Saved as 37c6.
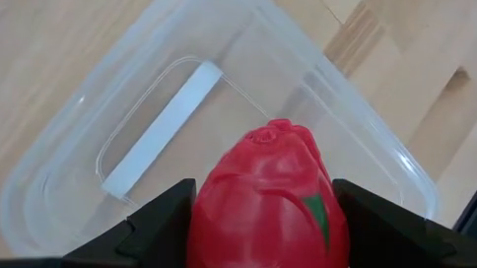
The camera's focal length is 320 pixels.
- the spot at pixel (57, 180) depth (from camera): 6 inches
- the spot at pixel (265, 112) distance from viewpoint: 7 inches
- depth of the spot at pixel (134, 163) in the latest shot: 6 inches
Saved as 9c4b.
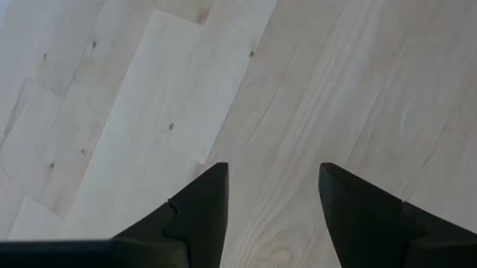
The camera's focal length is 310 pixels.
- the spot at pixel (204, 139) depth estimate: 9 inches
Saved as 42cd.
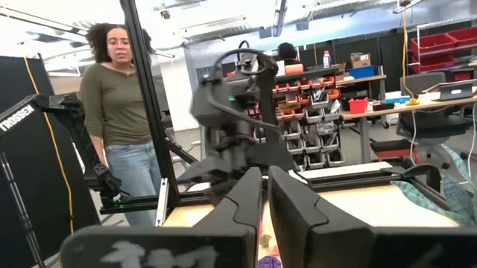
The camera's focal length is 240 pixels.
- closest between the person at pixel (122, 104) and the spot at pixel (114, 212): the spot at pixel (114, 212)
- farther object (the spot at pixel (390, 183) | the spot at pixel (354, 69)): the spot at pixel (354, 69)
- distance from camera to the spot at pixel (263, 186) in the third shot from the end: 3 inches
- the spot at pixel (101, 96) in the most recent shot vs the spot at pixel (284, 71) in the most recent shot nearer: the spot at pixel (101, 96) in the most recent shot
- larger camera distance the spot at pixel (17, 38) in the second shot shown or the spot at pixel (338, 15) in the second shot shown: the spot at pixel (17, 38) in the second shot shown
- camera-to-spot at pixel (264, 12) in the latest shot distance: 162 inches
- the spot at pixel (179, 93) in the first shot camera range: 6 inches
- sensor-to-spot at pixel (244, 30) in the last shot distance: 180 inches
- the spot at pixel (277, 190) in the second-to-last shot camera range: 9 inches
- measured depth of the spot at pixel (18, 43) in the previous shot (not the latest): 11 inches
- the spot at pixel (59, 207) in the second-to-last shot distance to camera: 11 inches
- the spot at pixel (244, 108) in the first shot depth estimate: 7 inches
